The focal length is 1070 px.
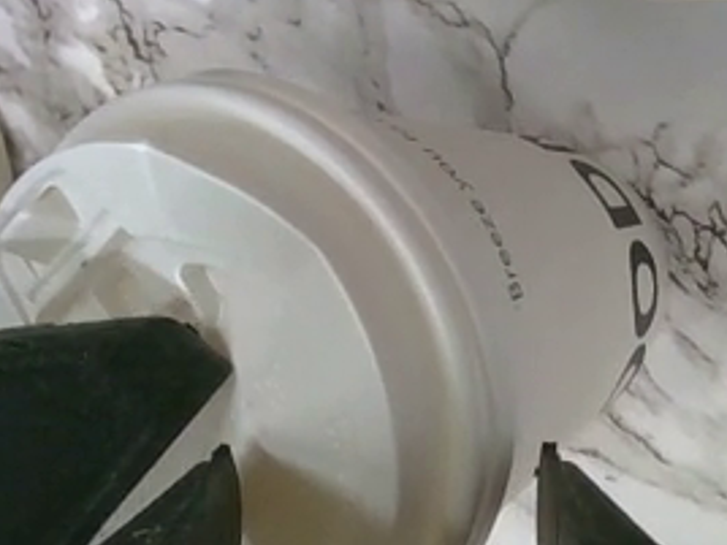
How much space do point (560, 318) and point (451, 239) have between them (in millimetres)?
38

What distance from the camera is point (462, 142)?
0.596ft

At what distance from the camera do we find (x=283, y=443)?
0.14 meters

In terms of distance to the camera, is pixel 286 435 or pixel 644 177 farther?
pixel 644 177

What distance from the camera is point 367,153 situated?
0.14 metres

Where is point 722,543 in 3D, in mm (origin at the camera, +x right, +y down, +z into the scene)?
(81, 61, 231)

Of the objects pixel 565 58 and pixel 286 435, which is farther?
pixel 565 58

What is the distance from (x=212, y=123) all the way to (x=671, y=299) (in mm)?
126

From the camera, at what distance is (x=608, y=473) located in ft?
0.81

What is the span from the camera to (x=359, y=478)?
13.7 cm

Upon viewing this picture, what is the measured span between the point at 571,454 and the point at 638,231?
0.195 ft

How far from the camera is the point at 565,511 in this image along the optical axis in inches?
4.78

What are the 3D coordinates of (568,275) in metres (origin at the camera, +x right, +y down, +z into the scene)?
(0.034, 0.001, 0.176)

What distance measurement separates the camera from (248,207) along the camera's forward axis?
138mm

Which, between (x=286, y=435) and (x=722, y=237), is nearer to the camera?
(x=286, y=435)

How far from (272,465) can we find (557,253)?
0.06 metres

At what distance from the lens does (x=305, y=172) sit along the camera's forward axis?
137mm

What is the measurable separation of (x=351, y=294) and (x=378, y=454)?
2.1 centimetres

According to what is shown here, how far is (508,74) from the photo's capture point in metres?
0.25

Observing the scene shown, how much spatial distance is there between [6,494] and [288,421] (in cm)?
3.7

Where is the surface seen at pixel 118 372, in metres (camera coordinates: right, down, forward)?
(-0.032, 0.013, 0.140)
